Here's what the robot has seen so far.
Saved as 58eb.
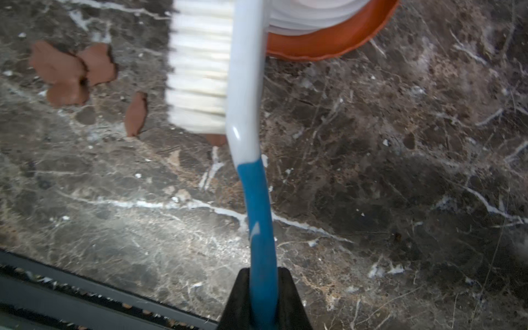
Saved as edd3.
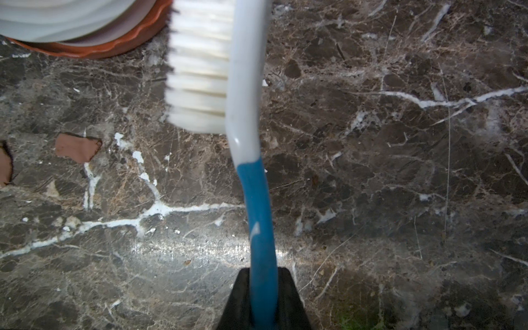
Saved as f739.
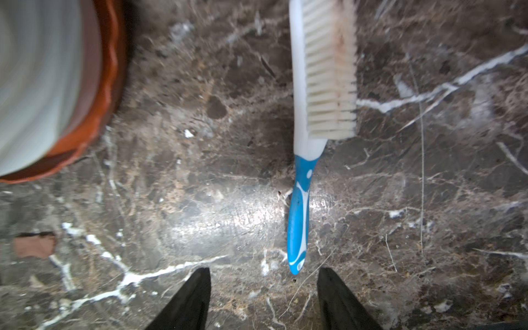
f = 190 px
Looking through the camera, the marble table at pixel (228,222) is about 6.7 in away.
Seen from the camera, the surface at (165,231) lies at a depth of 6.9 in.
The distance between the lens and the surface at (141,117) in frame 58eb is 6.7 in.
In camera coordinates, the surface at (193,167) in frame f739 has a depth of 6.3 in.
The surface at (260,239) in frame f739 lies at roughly 6.7 in from the camera.
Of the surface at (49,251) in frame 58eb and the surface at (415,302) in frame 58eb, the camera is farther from the surface at (415,302) in frame 58eb.
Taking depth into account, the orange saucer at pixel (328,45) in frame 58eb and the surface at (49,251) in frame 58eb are 12.5 in apart.
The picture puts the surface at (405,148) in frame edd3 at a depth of 7.0 in.
